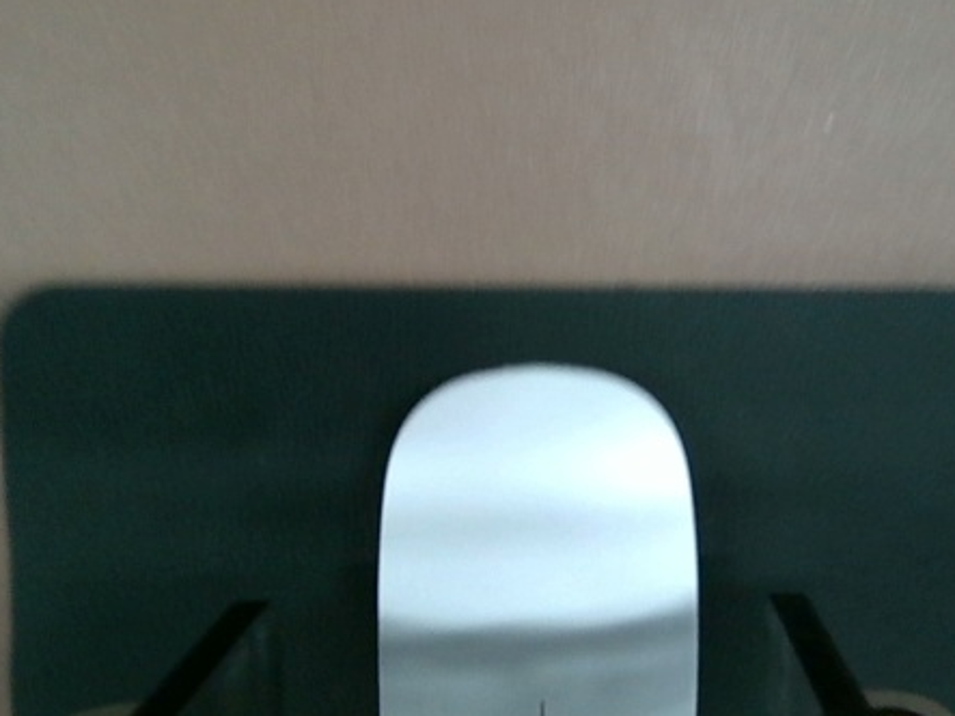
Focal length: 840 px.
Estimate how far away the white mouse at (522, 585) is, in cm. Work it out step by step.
Physical size ≈ 6.1 cm
Opposite edges: (378, 585), (697, 585)
Size in the image = 697 - 378 = 319 px
Depth = focal length · physical size / size in the image = 840 · 6.1 / 319 = 16.1 cm
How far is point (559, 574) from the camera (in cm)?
16.0
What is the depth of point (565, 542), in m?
0.16
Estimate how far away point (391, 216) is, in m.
0.16
